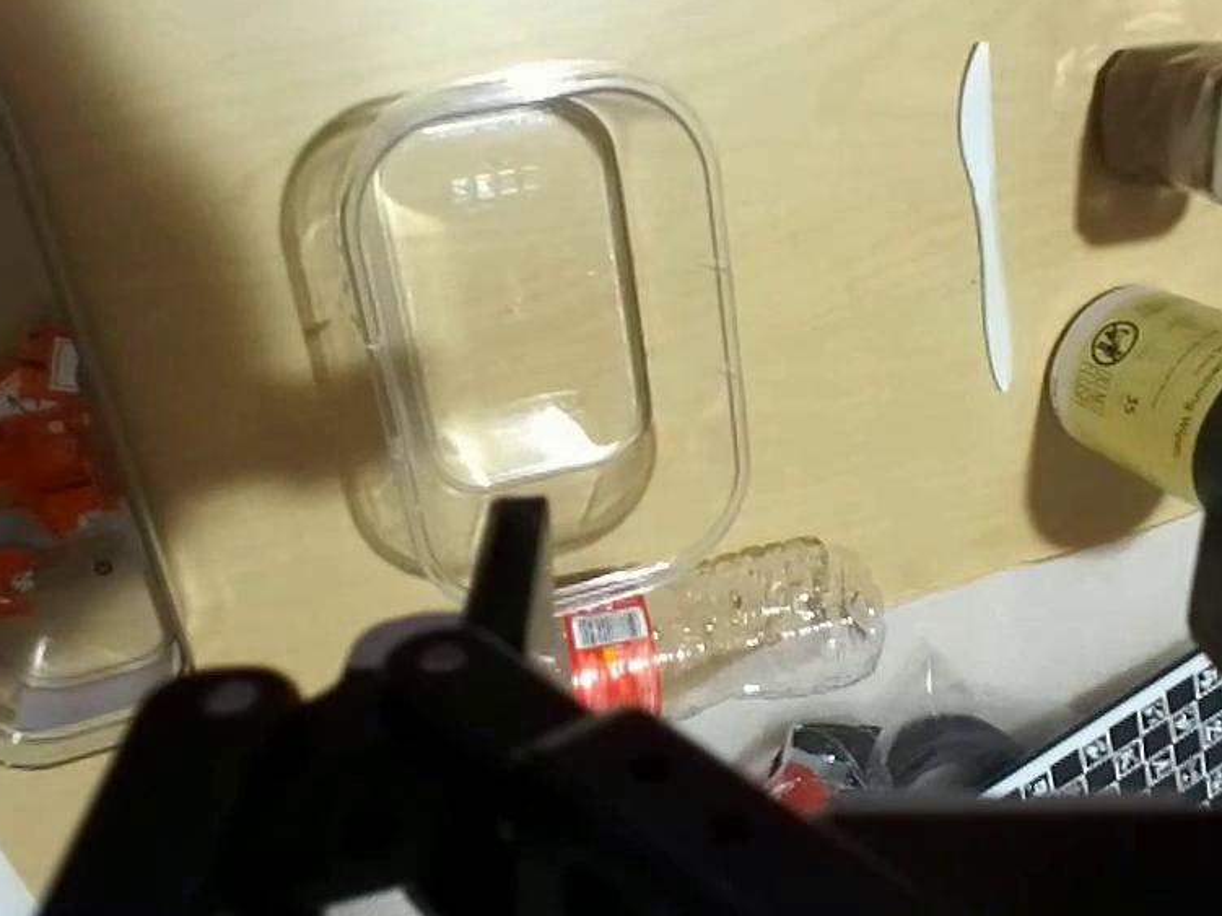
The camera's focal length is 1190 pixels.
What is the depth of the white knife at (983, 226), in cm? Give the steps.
Actual size ~ 15.4 cm
Edge pixels: (970, 55), (996, 384)
Apparent size = sqrt((996 - 970)**2 + (384 - 55)**2) = 330 px
Depth = focal length * actual size / apparent size = 1190 * 15.4 / 330 = 55.5 cm
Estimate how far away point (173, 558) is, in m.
0.477
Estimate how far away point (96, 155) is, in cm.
41.9
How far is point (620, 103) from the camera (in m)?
0.470
